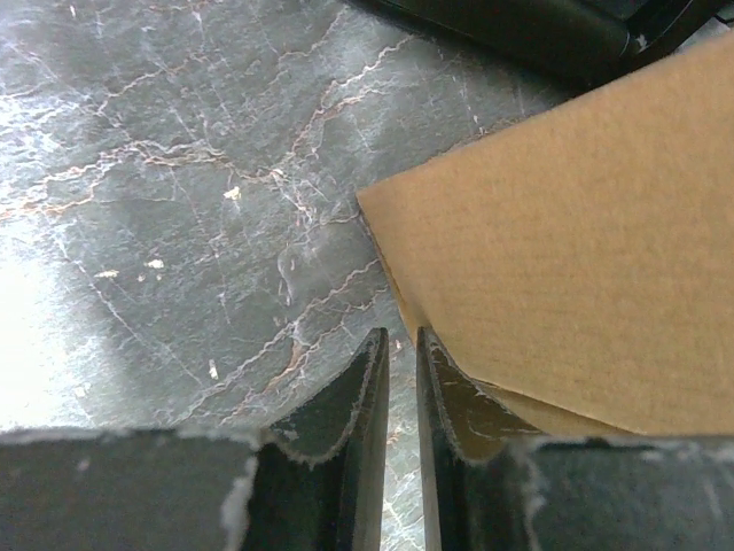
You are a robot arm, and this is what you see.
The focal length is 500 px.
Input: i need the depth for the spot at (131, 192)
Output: 4.9 inches.
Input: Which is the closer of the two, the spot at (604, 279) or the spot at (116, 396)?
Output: Looks like the spot at (604, 279).
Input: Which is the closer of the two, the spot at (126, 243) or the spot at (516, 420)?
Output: Should be the spot at (516, 420).
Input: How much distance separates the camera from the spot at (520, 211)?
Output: The depth is 4.0 inches.
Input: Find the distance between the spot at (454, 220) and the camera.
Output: I'd estimate 4.8 inches.
